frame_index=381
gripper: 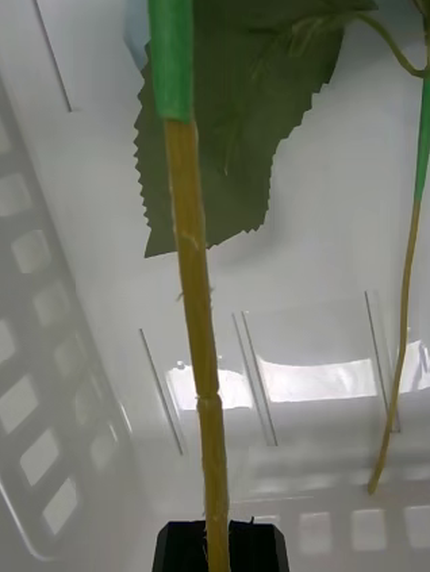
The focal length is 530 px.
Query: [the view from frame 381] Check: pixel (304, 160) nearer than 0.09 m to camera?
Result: No
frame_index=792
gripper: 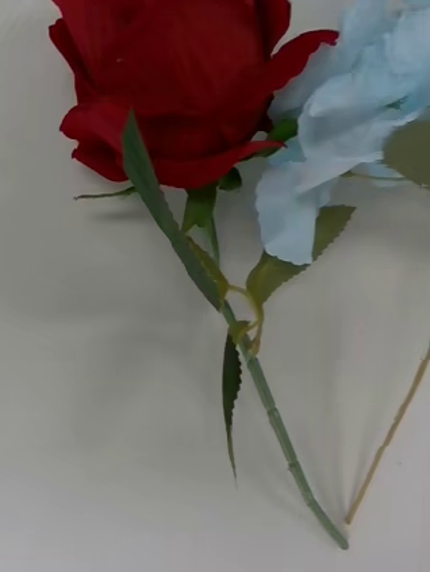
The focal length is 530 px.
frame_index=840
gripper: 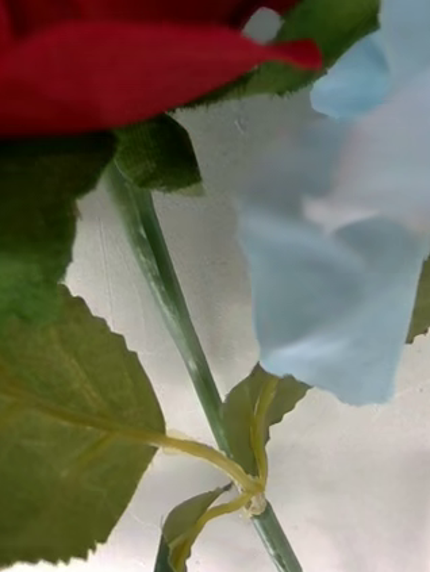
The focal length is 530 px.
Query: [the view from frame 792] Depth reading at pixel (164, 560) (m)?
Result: The camera is 0.283 m from pixel (164, 560).
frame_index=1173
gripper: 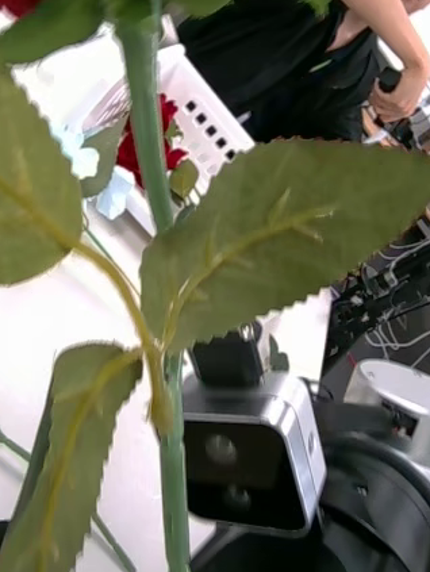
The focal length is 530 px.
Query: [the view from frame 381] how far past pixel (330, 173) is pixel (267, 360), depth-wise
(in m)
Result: Around 0.036 m, I think.
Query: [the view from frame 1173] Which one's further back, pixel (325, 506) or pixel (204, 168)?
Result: Pixel (204, 168) is further away.
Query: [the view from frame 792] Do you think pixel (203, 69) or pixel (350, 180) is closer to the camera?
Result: Looks like pixel (203, 69).
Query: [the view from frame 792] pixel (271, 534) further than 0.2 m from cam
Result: Yes
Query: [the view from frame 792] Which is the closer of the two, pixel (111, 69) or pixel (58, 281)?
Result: I'd say pixel (111, 69).
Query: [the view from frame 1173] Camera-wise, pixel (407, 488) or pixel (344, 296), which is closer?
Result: Should be pixel (407, 488).
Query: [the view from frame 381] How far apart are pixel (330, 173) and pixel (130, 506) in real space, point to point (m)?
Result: Around 0.192 m, point to point.
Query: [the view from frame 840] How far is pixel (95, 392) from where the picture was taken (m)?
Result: About 0.069 m from the camera.
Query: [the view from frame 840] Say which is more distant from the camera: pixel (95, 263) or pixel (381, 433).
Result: Pixel (381, 433), by depth.
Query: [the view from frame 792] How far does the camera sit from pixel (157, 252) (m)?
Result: Maybe 0.226 m.
